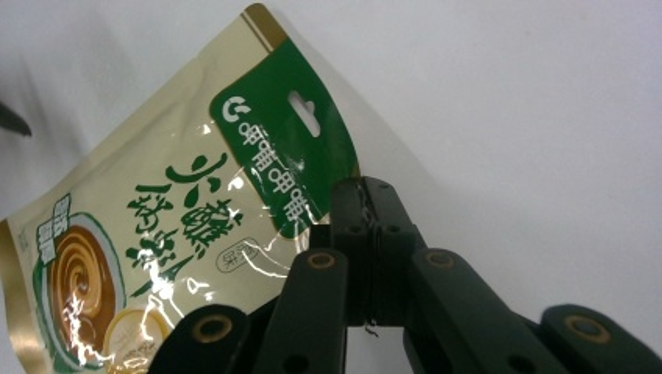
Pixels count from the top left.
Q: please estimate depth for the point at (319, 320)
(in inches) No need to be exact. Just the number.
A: 2
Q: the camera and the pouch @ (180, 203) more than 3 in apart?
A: Yes.
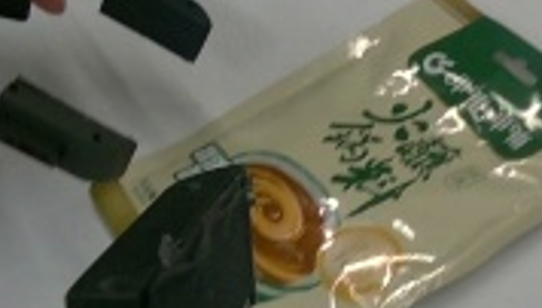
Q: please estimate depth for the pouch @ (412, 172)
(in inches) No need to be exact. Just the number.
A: 10
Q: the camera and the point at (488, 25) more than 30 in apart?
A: No.
